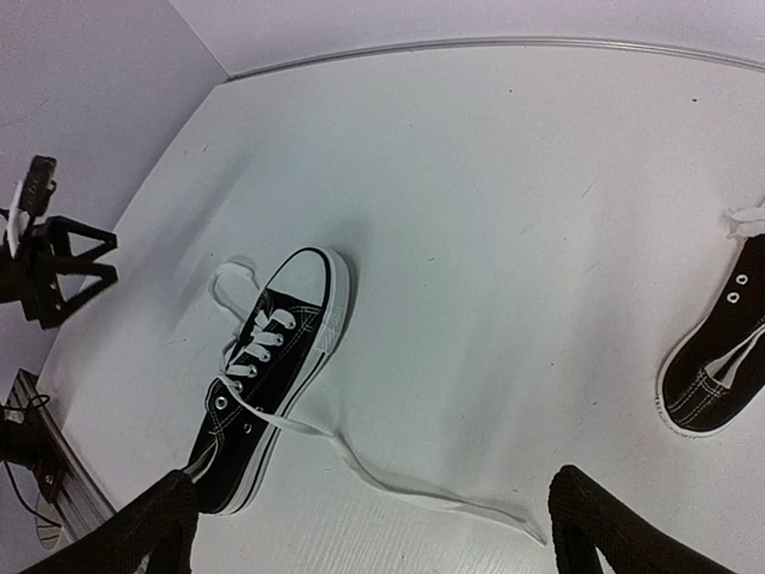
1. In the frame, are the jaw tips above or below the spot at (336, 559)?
above
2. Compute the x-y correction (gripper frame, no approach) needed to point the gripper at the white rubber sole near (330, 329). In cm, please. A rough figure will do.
4 cm to the left; 9 cm down
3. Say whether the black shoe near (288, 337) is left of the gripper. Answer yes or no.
yes
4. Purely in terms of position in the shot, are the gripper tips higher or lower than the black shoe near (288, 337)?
lower
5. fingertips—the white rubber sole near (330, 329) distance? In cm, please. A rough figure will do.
roughly 24 cm
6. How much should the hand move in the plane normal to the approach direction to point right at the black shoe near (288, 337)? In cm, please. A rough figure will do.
7 cm to the left; 9 cm down
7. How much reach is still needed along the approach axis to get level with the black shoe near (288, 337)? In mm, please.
roughly 207 mm
